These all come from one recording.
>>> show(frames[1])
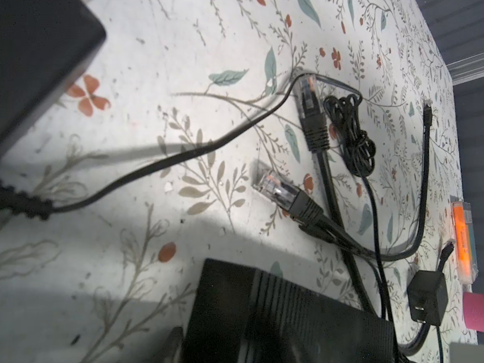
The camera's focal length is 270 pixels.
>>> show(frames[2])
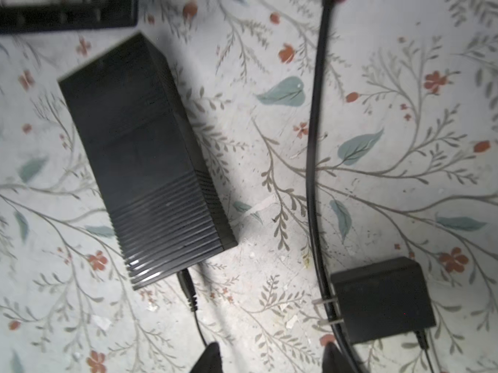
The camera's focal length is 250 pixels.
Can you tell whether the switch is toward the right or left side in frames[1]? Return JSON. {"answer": "right"}
